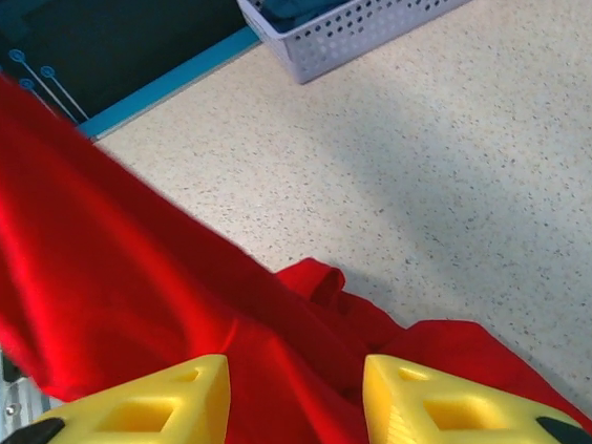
1. Measured from the camera, is the spot at (x=520, y=82) farther than the spot at (x=356, y=271)? Write 1 for yes and 0 for no.
1
2. At what distance from the camera does the spot at (x=322, y=197) appear? Answer in cm. No need to be exact.
45
3. I need the actual distance from the spot at (x=356, y=271) to the spot at (x=322, y=197), not the on-screen one. Answer in cm. No need to be exact.
10
